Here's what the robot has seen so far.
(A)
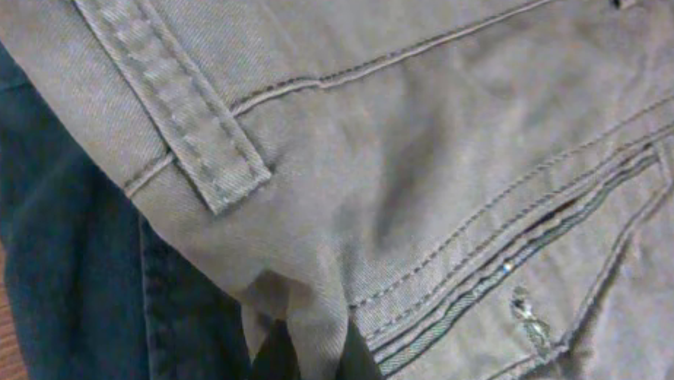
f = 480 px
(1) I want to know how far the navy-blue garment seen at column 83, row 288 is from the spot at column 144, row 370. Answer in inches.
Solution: 1.0
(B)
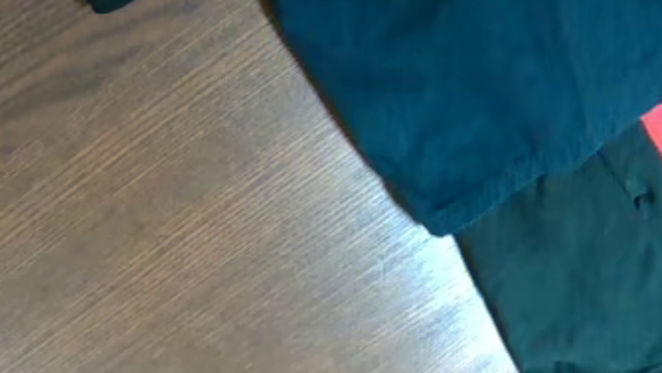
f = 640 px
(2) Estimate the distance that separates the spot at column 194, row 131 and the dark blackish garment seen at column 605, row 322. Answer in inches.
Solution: 9.6
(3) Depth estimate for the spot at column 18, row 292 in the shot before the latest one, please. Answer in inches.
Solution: 4.2
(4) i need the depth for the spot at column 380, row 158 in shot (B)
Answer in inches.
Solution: 11.5
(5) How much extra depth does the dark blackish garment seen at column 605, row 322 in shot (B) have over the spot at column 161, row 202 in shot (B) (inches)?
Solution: 3.2
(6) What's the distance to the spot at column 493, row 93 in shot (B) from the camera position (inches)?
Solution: 11.3
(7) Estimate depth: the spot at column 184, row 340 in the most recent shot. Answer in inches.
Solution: 11.7
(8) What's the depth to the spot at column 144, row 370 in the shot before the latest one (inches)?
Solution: 4.3
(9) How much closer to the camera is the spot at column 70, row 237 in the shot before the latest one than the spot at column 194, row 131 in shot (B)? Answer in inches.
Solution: 6.2
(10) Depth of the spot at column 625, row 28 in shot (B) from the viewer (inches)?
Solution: 11.2
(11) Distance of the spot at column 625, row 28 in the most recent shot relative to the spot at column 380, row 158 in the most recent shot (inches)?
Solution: 4.5
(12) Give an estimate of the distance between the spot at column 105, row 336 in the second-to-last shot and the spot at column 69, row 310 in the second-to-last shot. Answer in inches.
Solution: 0.4
